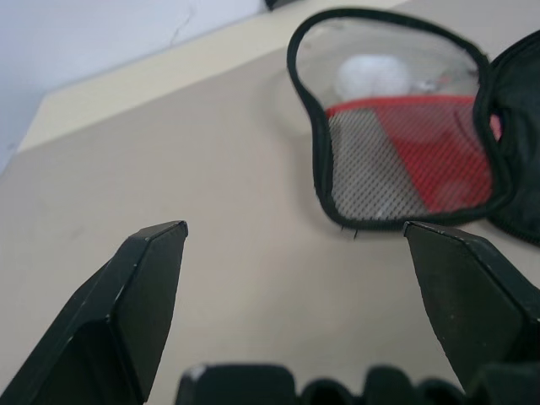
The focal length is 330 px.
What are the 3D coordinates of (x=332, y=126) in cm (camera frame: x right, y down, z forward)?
(4.8, -5.9, 25.2)

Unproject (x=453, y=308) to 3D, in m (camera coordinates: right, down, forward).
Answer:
(0.043, 0.025, 0.077)

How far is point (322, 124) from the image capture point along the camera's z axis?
9.81 inches

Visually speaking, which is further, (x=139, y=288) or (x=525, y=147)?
(x=525, y=147)

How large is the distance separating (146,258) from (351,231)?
16.8 cm

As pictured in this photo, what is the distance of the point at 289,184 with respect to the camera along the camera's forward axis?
0.852 feet

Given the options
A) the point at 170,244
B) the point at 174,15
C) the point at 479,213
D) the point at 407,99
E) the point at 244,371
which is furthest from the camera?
the point at 174,15

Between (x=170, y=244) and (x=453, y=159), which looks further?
(x=453, y=159)

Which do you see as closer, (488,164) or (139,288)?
(139,288)

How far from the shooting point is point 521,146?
0.688 ft

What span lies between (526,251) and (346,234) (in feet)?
0.322

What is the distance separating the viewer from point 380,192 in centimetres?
22.2

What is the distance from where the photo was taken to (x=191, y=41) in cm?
53.9

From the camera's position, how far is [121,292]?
0.062 m

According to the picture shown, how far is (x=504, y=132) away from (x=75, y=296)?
254 mm

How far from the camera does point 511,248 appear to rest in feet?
0.597

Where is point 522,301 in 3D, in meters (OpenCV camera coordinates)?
(0.047, 0.018, 0.061)

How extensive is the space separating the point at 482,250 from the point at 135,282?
74 millimetres

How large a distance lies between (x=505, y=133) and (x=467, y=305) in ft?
0.636

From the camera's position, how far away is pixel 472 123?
8.85 inches

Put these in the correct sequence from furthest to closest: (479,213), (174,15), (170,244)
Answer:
(174,15), (479,213), (170,244)

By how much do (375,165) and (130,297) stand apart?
0.659 ft

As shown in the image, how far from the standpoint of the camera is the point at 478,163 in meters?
0.206
